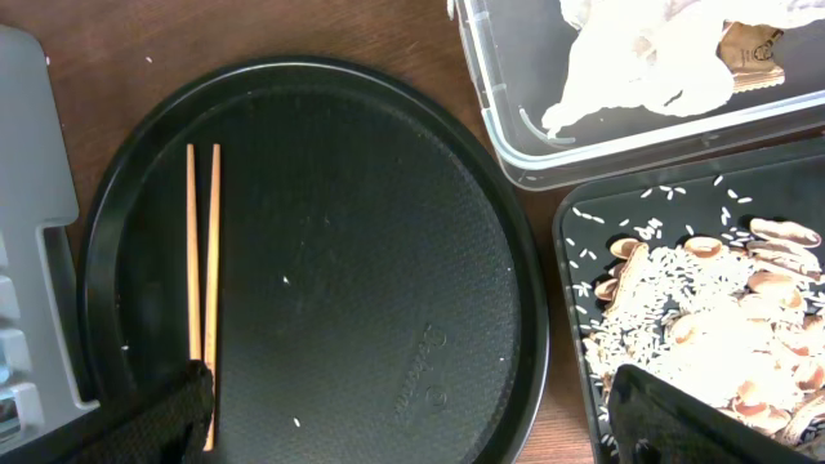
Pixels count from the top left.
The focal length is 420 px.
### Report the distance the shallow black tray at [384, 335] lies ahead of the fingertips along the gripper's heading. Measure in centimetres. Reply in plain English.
The approach depth from the fingertips to the shallow black tray at [384, 335] is about 16.4 centimetres.

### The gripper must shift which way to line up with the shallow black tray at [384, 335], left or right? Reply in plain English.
Compared with the jaws, the shallow black tray at [384, 335] is off to the left.

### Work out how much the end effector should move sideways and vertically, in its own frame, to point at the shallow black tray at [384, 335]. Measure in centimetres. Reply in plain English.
To center the shallow black tray at [384, 335] on the tool axis, the gripper moves 1.8 centimetres left and 11.7 centimetres down.

